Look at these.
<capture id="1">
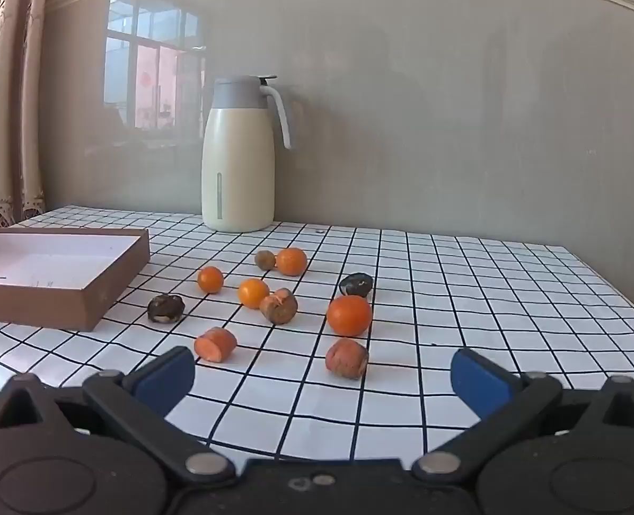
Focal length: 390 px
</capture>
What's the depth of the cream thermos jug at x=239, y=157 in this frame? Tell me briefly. Looks like 64.8 centimetres.
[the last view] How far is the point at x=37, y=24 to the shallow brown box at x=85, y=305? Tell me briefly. The distance is about 86.0 centimetres.
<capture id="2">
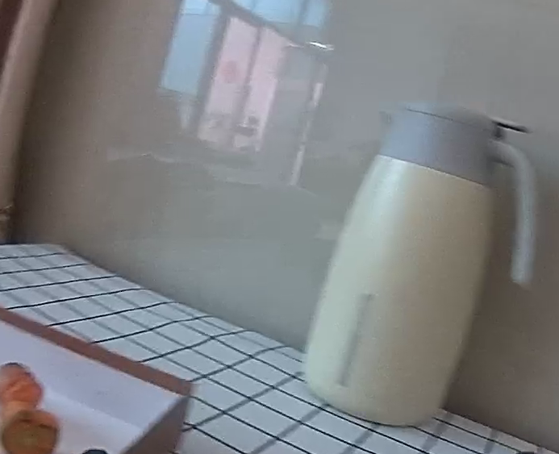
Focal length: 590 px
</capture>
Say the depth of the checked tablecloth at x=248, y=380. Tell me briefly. The depth is 52.1 centimetres.
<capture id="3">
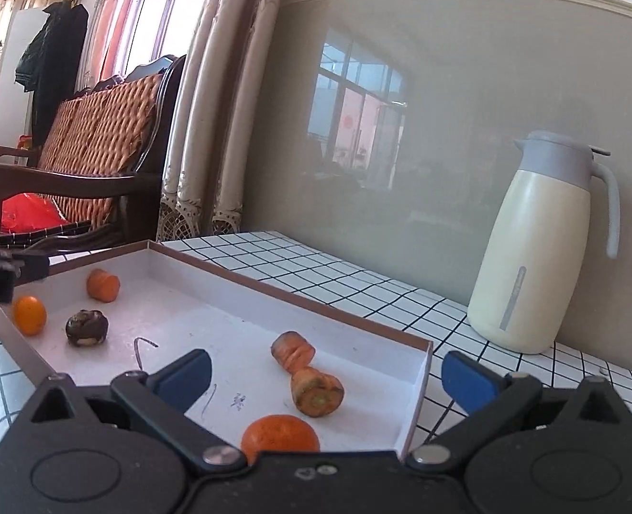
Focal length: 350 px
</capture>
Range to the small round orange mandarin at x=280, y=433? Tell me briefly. 17.4 centimetres or so.
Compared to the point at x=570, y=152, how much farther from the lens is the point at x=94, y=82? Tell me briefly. Something like 118.6 centimetres.
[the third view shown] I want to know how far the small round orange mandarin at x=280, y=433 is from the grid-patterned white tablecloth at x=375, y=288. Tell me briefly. Estimated: 36.7 centimetres.
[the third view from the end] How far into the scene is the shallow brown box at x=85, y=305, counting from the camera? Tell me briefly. 34.1 centimetres.
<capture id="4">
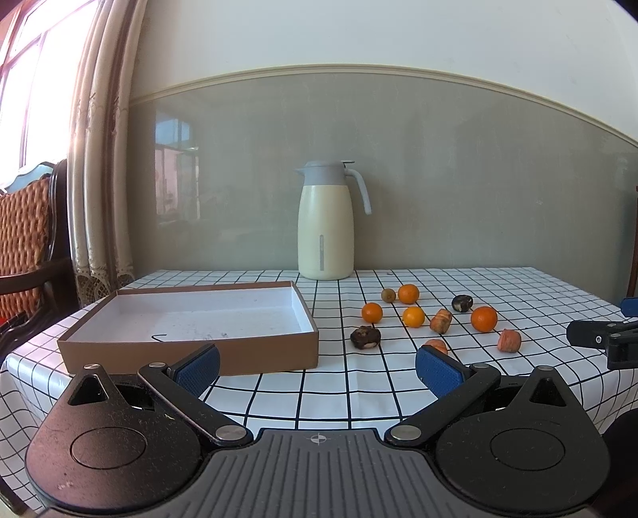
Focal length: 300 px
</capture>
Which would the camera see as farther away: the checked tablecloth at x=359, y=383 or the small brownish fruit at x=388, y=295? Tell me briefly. The small brownish fruit is more distant.
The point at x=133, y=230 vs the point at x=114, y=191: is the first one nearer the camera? No.
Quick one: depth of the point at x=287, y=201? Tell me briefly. Close to 77.2 centimetres.
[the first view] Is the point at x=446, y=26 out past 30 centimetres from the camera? Yes.
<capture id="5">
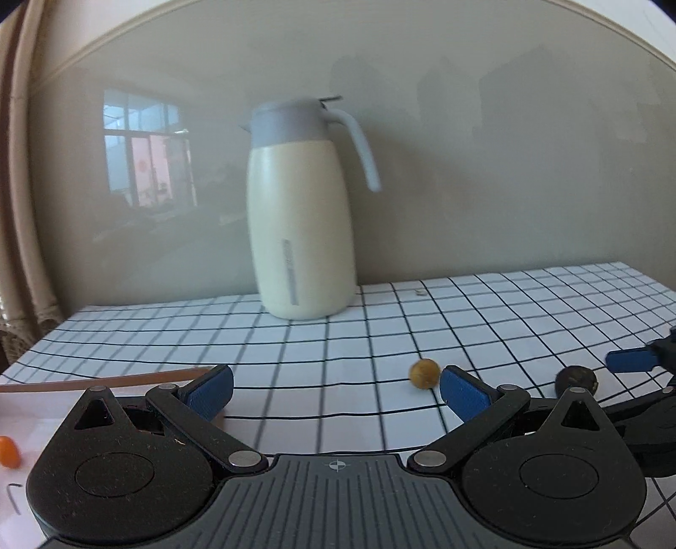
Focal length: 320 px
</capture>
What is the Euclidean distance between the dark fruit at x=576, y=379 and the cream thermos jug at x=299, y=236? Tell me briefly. Somewhere around 31.9 centimetres.
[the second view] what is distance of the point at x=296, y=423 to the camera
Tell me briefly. It's roughly 45.4 centimetres from the lens.
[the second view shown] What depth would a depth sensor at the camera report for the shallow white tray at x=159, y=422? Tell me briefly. Looks like 31.6 centimetres.
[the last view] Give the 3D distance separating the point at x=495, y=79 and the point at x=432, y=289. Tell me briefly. They're about 37.5 centimetres apart.
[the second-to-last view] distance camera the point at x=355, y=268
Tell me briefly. The camera is 80.4 centimetres from the point at x=355, y=268.
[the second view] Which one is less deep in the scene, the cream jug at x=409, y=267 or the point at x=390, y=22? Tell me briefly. The cream jug at x=409, y=267 is nearer the lens.
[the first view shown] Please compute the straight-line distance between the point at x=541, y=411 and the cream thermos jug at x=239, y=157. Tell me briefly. It's about 63.9 centimetres.
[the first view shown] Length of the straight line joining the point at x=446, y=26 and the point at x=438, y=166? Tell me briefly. Around 27.7 centimetres, point to point.
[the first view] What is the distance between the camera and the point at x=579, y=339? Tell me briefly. I'd estimate 36.3 centimetres.
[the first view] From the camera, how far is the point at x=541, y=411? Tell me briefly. Somewhere near 6.9 centimetres.
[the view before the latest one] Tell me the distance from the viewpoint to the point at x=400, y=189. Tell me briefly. The point at x=400, y=189 sits about 75.3 centimetres away.
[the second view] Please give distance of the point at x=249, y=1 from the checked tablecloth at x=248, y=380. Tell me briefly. It comes to 45.1 centimetres.
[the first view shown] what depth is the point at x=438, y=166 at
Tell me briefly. 70.9 centimetres.
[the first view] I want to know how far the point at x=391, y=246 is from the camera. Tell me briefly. Around 65.5 centimetres.
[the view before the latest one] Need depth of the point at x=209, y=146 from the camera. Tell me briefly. 74.3 centimetres, roughly.
